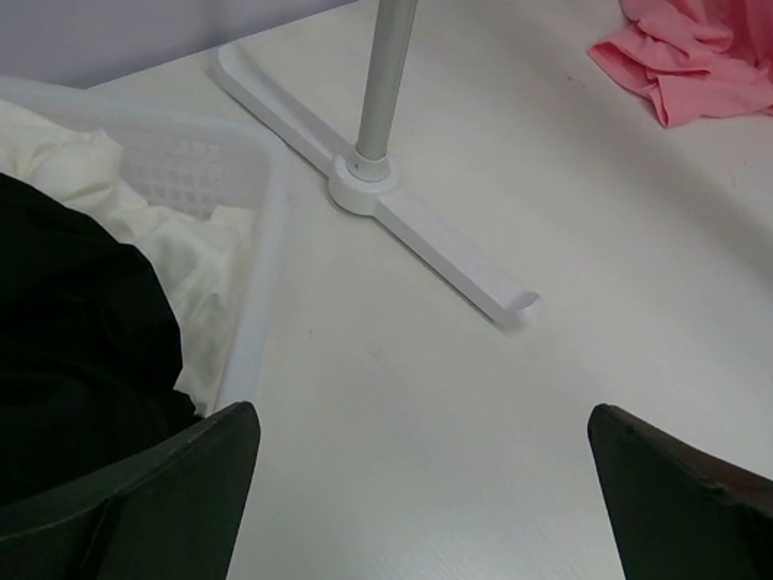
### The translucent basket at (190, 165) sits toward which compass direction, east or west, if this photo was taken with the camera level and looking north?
west

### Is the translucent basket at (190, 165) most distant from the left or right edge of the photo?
right

